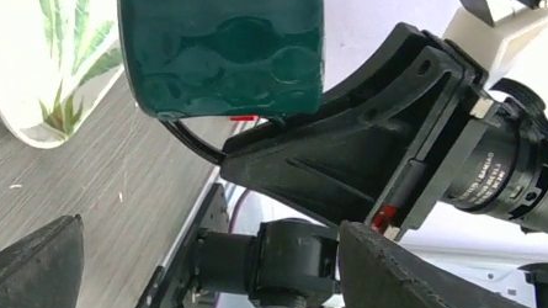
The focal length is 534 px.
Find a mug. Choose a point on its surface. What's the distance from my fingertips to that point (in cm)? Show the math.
Where the fingertips would meet: at (208, 225), depth: about 14.9 cm
Mug: at (223, 22), depth: about 20.9 cm
Forward = object depth - fingertip depth = 20.9 - 14.9 = 6.0 cm
Right of the fingertips: about 0.5 cm
Down from the fingertips: about -7.2 cm
Straight-line distance = sqrt(forward^2 + right^2 + down^2) = sqrt(6.0^2 + 0.5^2 + (-7.2)^2) = 9.4 cm
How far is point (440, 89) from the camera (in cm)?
23.8
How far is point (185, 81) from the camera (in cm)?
22.8
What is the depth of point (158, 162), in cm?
48.8
